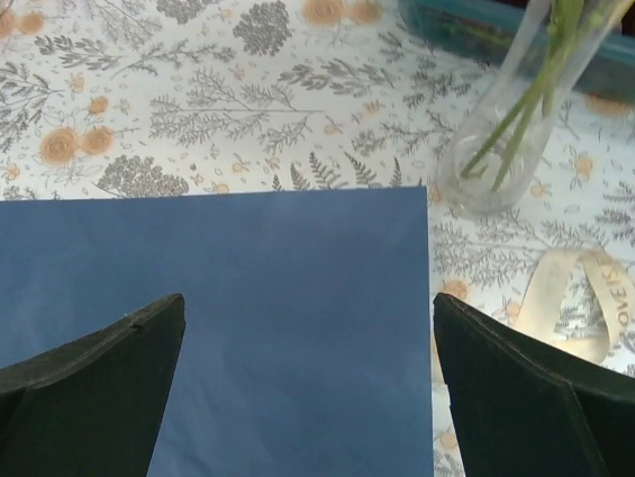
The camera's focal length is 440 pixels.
Figure out whether the spot at pixel (12,192) or the spot at pixel (364,333) is nearer the camera.
Answer: The spot at pixel (364,333) is closer to the camera.
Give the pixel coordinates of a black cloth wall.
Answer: I can't tell, because I don't see any black cloth wall.
What is the distance between the camera and the vase?
Answer: 263 mm or so.
